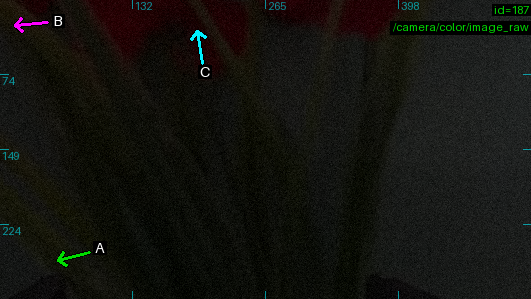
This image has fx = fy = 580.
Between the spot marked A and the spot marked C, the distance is 2.2 in.
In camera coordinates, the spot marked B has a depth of 4.2 in.
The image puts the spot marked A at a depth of 4.6 in.
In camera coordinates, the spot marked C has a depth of 4.7 in.
